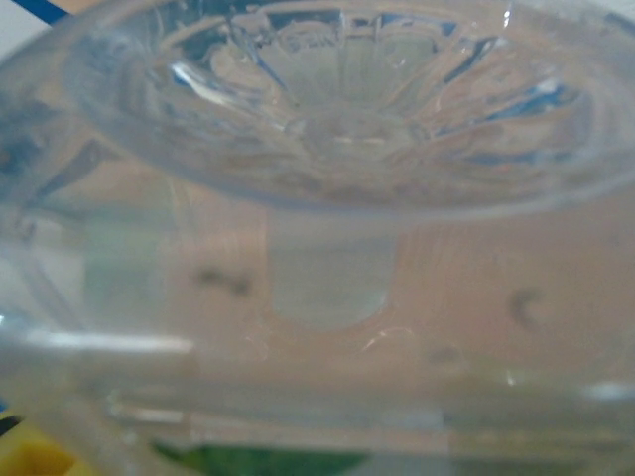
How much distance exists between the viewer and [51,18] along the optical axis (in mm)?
377
